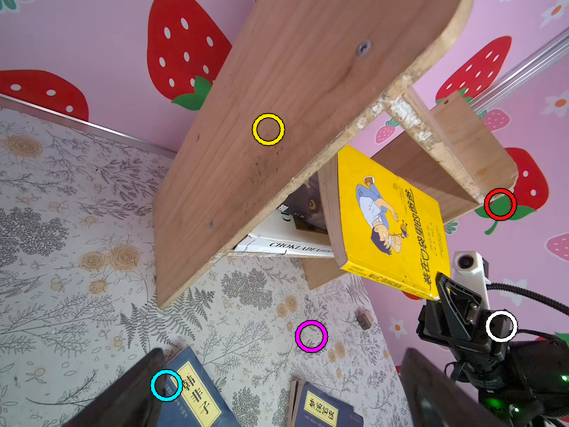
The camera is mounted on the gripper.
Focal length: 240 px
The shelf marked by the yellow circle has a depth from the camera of 22.2 centimetres.
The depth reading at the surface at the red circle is 65.5 centimetres.
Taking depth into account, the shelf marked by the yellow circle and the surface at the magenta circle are 50.4 centimetres apart.
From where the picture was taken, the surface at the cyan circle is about 33.4 centimetres away.
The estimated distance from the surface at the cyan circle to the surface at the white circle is 44.6 centimetres.
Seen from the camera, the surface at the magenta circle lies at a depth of 57.2 centimetres.
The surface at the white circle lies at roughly 28.1 centimetres from the camera.
